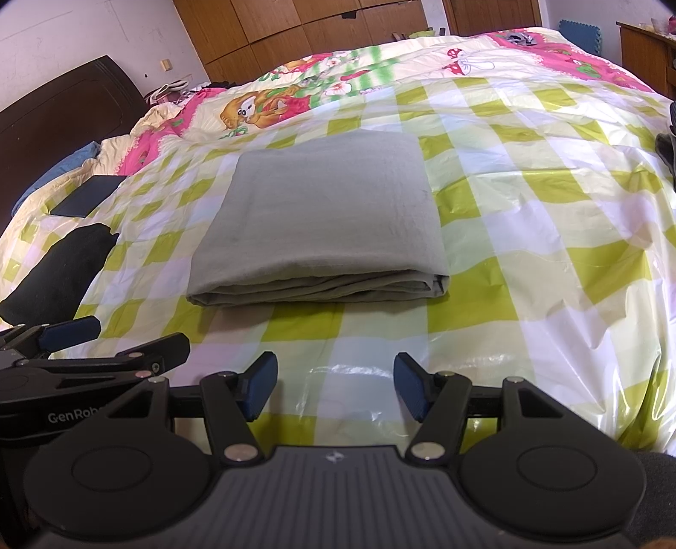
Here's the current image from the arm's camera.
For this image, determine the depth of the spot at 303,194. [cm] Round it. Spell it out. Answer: Twenty-seven centimetres
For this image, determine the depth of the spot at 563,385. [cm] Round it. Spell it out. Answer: Twelve centimetres
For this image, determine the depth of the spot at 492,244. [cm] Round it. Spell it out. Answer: Twenty-one centimetres
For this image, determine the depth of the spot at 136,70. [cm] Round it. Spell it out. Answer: One hundred thirty-one centimetres
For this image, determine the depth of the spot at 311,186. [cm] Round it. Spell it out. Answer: Twenty-seven centimetres
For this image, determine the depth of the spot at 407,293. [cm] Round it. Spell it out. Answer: Twenty centimetres
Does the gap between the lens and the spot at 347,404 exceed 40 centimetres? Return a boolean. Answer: False
